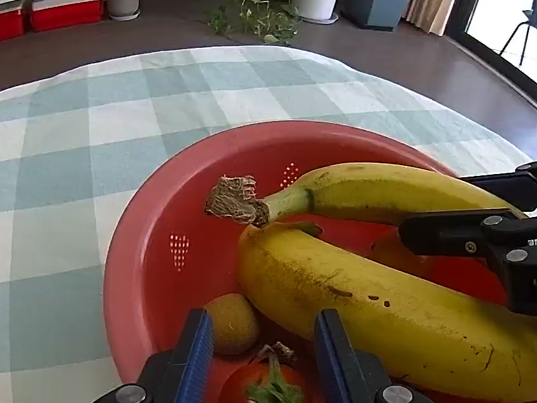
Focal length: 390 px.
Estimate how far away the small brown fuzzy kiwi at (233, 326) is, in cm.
16.4
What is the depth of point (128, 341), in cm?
11.3
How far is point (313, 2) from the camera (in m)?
1.749
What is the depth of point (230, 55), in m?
0.380
